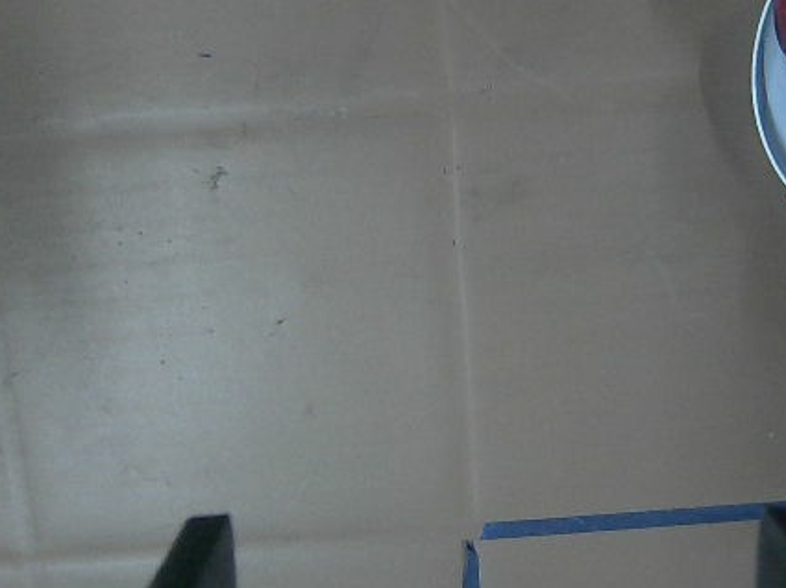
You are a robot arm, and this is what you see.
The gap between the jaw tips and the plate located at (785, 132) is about 12.9 inches.
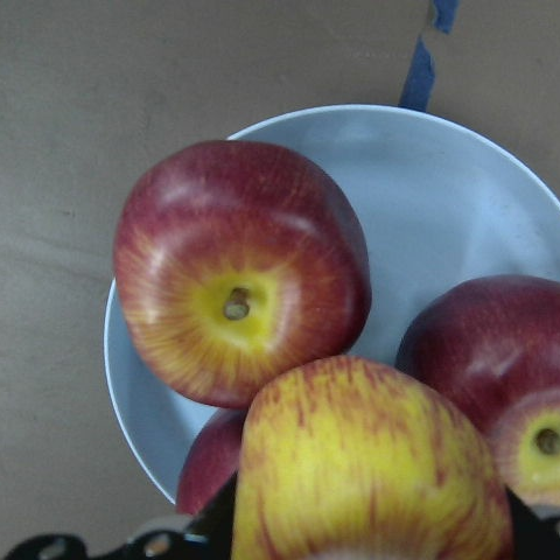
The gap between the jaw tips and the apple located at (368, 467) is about 2.5 inches.
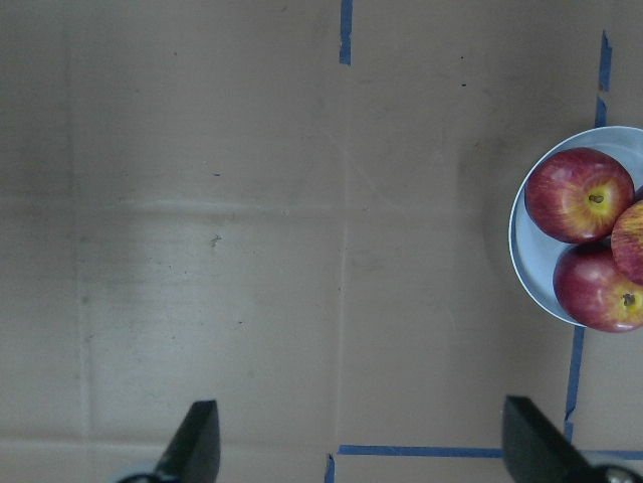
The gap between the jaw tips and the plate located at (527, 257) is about 12.8 inches.
